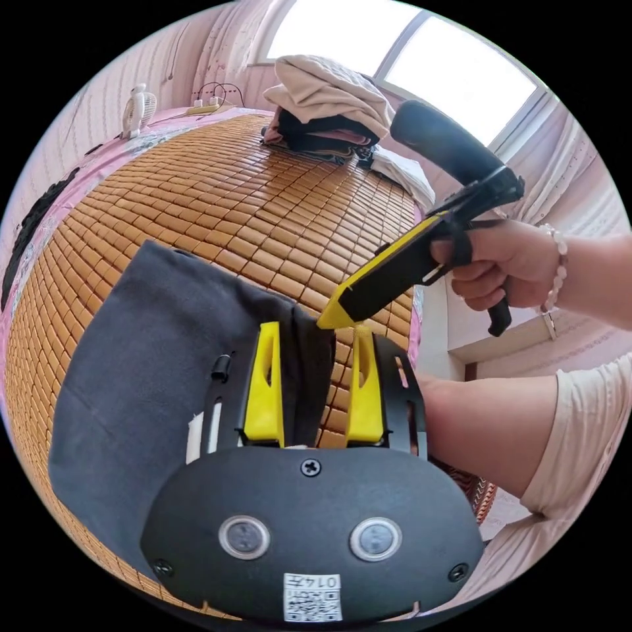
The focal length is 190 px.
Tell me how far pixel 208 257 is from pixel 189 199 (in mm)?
197

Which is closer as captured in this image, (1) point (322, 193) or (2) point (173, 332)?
(2) point (173, 332)

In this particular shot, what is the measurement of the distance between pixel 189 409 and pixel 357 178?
2.436 ft

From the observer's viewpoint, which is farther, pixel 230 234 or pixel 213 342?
pixel 230 234

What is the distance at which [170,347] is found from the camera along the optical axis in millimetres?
188

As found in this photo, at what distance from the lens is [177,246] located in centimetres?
25.1

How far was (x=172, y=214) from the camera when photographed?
0.269 m

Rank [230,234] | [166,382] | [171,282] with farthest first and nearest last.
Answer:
1. [230,234]
2. [171,282]
3. [166,382]

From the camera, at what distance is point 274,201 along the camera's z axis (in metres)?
0.350

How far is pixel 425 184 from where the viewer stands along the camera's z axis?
1.957 ft

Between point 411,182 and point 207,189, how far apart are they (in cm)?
70.4

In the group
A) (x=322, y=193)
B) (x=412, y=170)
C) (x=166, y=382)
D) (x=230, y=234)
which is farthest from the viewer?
(x=412, y=170)

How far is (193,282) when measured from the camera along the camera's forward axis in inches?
8.80

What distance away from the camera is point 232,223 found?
0.979 ft

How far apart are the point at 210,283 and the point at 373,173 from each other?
733 mm

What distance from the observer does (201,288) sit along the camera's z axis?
0.737 feet

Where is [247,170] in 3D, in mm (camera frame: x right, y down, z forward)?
(-188, -402, 374)

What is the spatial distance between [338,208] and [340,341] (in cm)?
33.9

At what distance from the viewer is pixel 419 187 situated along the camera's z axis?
55.9 centimetres

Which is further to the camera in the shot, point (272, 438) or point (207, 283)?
point (207, 283)

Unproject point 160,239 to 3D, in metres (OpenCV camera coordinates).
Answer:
(-0.287, -0.151, 0.244)

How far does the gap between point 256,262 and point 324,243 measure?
13.9 cm

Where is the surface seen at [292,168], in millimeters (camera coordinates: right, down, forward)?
(-73, -448, 428)
